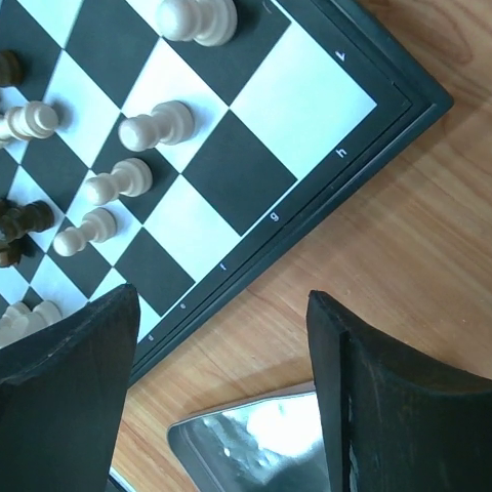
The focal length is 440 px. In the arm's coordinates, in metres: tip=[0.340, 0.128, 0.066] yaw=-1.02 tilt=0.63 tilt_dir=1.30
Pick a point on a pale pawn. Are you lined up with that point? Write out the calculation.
Pale pawn: at (126, 181)
Spot straight below the gripper: (262, 256)
Offset right in the image ≈ -0.058 m
Offset up in the image ≈ 0.026 m
Image right, in the arm's axes = (cos(yaw), sin(yaw)) = (cos(-1.02), sin(-1.02)) = (0.523, -0.852)
Image up, in the arm's axes = (-sin(yaw), cos(yaw)) = (0.852, 0.523)
Move = offset right × image right + offset up × image up = -0.058 × (0.523, -0.852) + 0.026 × (0.852, 0.523) = (-0.008, 0.063) m
Target = tip + move = (0.340, 0.128) + (-0.008, 0.063) = (0.332, 0.191) m
Length of the move = √((-0.008)² + 0.063²) = 0.064 m
Lined up (within 0.02 m)? 0.064 ≥ 0.02, so no
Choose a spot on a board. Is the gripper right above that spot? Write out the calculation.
Board: at (311, 96)
Spot straight below the gripper: (262, 256)
Offset right in the image ≈ 0.018 m
Offset up in the image ≈ 0.062 m
Image right, in the arm's axes = (cos(yaw), sin(yaw)) = (cos(-1.02), sin(-1.02)) = (0.523, -0.852)
Image up, in the arm's axes = (-sin(yaw), cos(yaw)) = (0.852, 0.523)
Move = offset right × image right + offset up × image up = 0.018 × (0.523, -0.852) + 0.062 × (0.852, 0.523) = (0.062, 0.017) m
Target = tip + move = (0.340, 0.128) + (0.062, 0.017) = (0.402, 0.145) m
Length of the move = √(0.062² + 0.017²) = 0.064 m
Lined up (within 0.02 m)? 0.064 ≥ 0.02, so no
